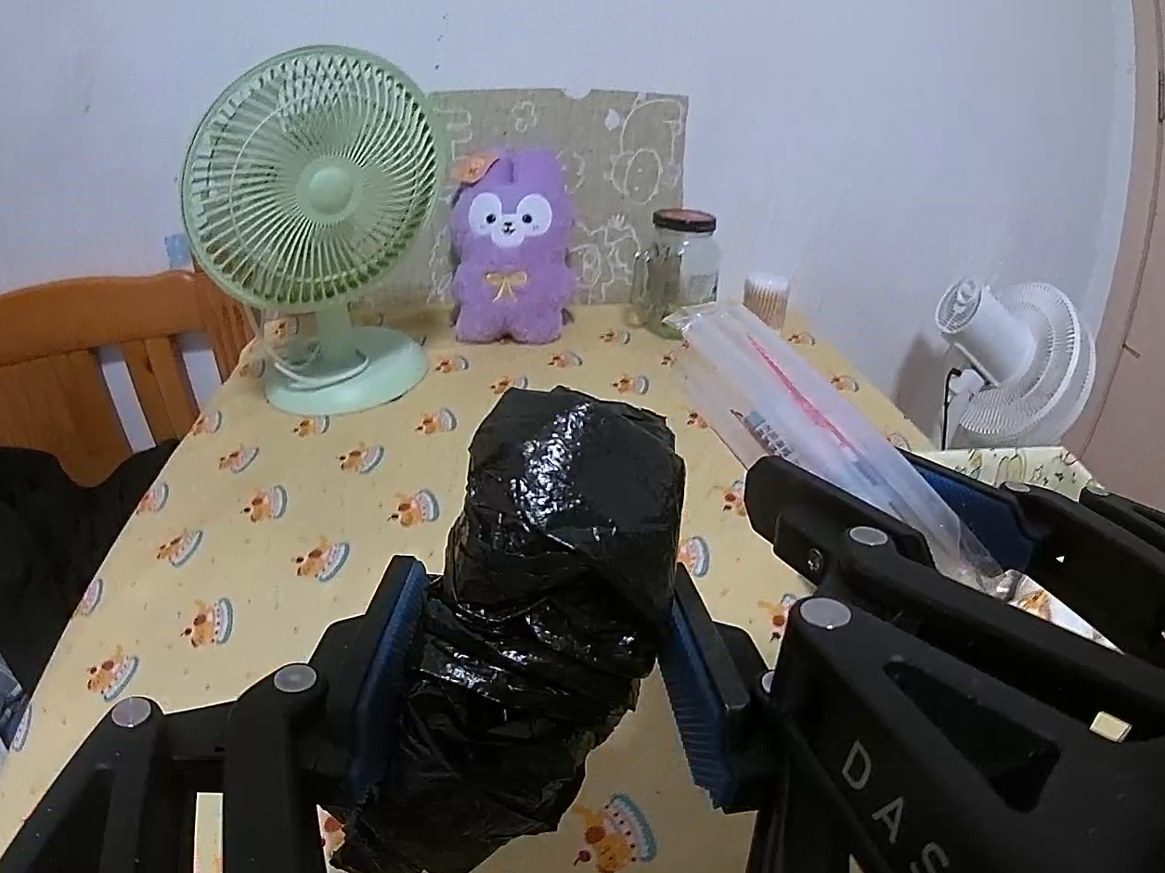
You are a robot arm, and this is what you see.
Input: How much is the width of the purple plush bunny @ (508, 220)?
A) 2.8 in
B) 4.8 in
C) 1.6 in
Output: B)
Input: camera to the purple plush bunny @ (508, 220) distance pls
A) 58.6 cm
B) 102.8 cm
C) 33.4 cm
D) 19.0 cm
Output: A)
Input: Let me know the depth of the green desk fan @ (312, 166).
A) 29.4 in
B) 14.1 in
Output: B)
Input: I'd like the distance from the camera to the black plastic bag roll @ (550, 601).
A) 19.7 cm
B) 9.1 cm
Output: B)
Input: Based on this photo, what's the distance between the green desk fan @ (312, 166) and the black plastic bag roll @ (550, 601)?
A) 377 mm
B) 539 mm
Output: A)
